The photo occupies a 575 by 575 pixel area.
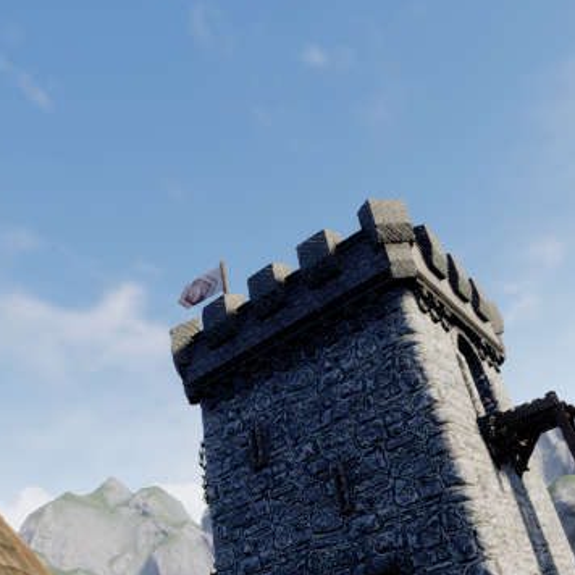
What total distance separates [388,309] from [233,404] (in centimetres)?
729

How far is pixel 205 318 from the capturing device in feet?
70.3

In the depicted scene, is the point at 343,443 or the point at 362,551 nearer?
the point at 362,551

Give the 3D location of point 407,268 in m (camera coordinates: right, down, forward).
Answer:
(4.08, -0.52, 16.96)

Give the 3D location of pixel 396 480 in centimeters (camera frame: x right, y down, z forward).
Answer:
(326, 577, 1445)

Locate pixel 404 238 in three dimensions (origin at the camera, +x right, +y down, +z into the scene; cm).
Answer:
(407, -157, 1750)

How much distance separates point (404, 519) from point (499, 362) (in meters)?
12.4

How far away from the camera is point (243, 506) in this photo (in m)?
17.8

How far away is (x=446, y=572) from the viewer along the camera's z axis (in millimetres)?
12502

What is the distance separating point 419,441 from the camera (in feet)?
47.5

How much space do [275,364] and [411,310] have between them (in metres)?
5.69

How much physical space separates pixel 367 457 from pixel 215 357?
8065 mm

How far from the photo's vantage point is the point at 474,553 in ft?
40.2

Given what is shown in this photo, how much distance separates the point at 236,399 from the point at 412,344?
761 centimetres

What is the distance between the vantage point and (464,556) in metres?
12.4

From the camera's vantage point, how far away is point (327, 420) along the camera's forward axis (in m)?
16.9

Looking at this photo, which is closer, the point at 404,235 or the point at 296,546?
the point at 296,546

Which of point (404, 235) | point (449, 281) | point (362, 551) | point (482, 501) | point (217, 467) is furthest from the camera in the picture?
point (449, 281)

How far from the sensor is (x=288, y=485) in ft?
55.4

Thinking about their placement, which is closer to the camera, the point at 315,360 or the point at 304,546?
the point at 304,546

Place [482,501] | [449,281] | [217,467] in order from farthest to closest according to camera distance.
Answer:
[449,281]
[217,467]
[482,501]

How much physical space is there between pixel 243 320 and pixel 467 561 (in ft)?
39.5

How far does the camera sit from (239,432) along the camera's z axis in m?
19.2
